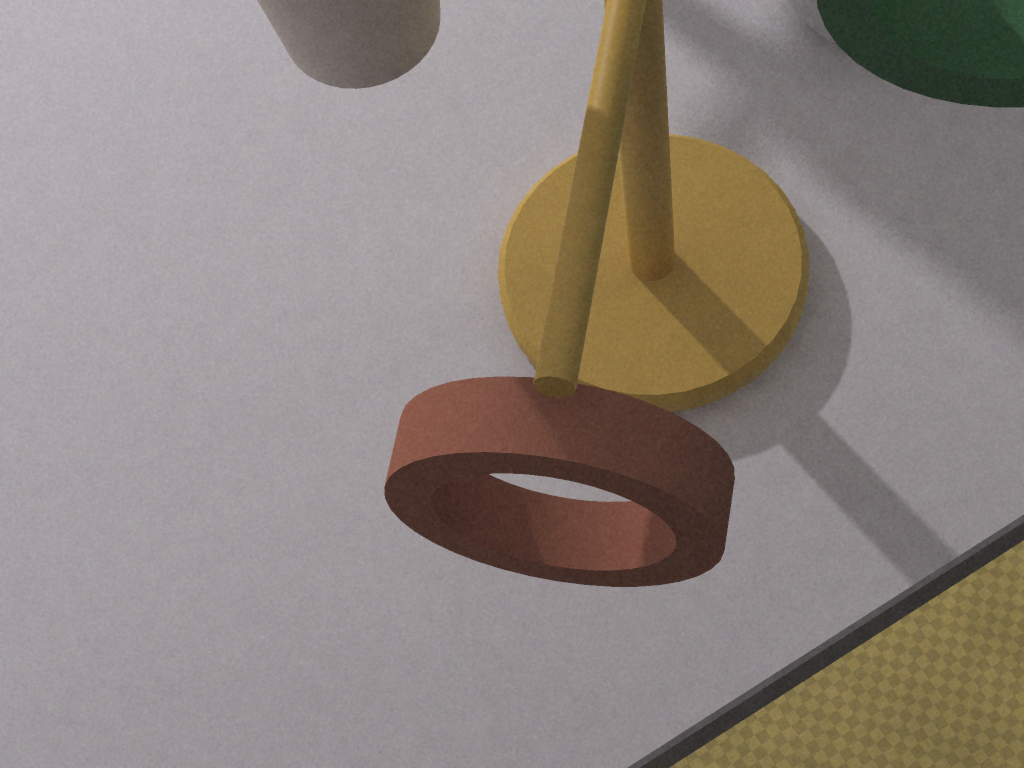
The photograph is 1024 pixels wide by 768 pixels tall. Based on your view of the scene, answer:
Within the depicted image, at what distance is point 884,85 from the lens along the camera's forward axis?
31.13 inches

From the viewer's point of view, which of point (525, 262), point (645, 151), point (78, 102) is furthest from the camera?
point (78, 102)

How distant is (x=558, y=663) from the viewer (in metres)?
0.69

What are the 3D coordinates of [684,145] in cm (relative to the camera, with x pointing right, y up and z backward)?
(7.2, 9.9, -77.2)

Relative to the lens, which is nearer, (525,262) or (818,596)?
(818,596)

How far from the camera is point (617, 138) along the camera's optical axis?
0.55 metres

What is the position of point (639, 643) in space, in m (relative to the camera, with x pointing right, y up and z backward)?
(0.048, -0.097, -0.695)

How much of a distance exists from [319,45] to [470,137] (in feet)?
0.79

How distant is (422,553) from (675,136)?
0.21 m

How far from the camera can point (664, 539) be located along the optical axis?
581 mm

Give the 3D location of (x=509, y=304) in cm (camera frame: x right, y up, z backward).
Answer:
(-0.1, 3.2, -74.8)

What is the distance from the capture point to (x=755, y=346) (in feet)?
2.39

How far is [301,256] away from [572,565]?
9.50 inches

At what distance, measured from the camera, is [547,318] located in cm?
52.2

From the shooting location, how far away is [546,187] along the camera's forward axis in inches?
30.30

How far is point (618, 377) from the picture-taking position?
728mm

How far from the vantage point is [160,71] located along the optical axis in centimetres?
83.4

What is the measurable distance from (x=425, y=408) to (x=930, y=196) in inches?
12.06

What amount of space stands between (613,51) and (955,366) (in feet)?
0.79

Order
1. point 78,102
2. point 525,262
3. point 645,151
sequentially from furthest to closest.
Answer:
point 78,102
point 525,262
point 645,151

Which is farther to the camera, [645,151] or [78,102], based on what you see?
[78,102]

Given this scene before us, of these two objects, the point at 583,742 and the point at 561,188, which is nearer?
the point at 583,742

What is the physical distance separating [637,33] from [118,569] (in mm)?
309
